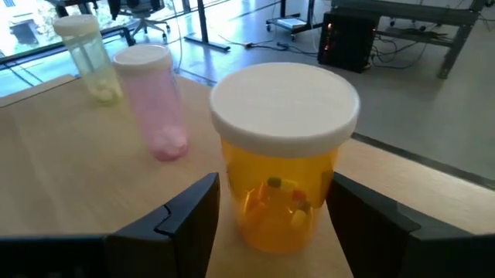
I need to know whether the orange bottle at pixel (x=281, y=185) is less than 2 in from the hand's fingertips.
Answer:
yes
